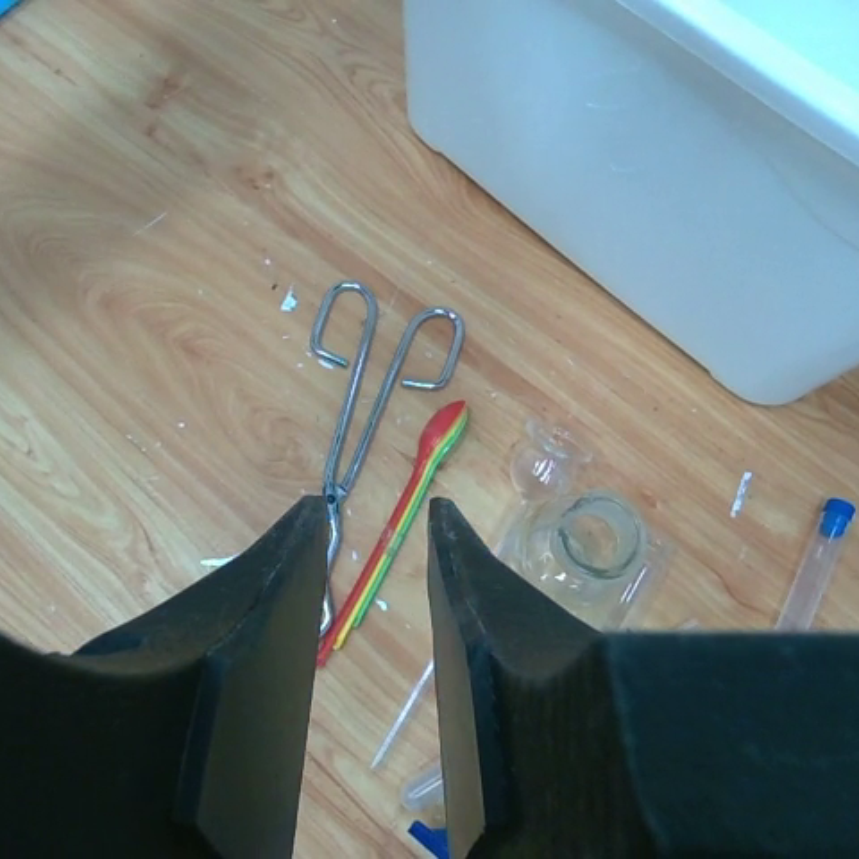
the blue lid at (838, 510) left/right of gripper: right
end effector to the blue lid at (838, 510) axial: 10.5 centimetres
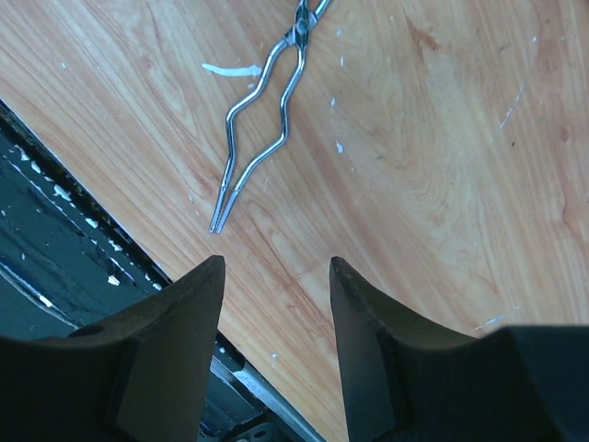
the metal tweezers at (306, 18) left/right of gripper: right
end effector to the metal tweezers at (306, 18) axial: 11.1 centimetres
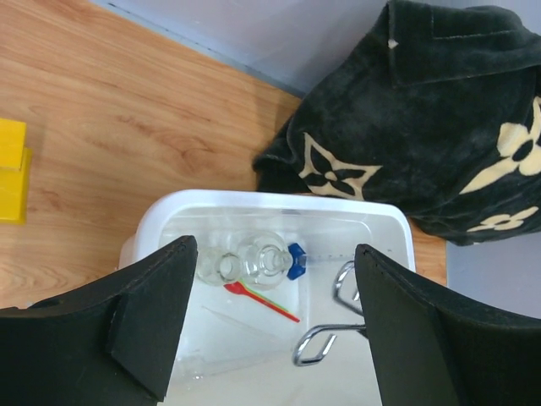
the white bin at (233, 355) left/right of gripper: left
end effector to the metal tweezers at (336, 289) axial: 14.0 centimetres
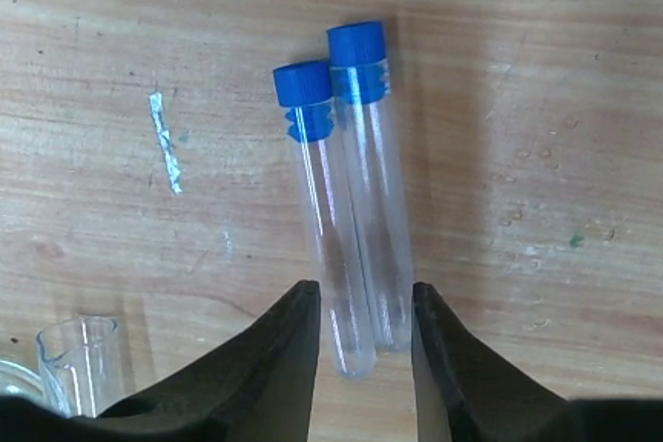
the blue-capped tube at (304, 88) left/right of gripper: left
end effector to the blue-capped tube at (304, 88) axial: 2.9 centimetres
